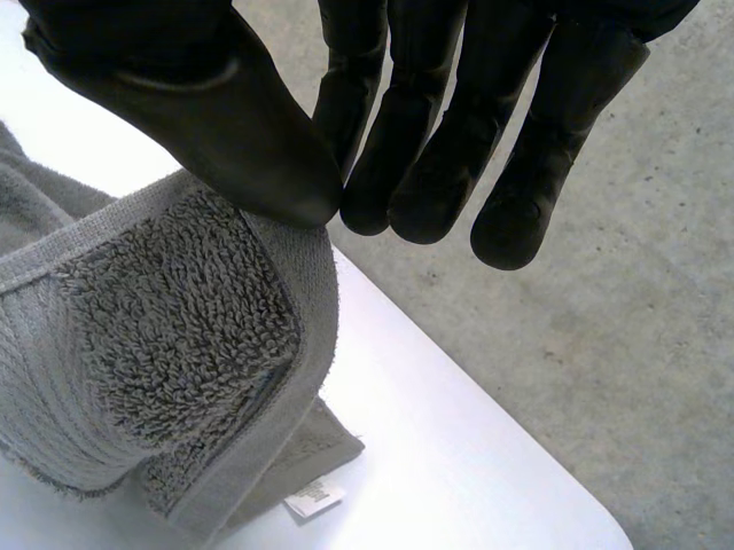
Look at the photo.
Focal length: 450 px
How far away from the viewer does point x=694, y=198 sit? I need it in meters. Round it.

About 0.57 m

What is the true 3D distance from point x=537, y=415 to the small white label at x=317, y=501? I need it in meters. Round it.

About 0.46 m

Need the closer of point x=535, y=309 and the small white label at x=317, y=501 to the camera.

The small white label at x=317, y=501

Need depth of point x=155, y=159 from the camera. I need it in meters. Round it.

About 0.58 m

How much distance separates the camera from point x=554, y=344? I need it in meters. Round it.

About 0.65 m

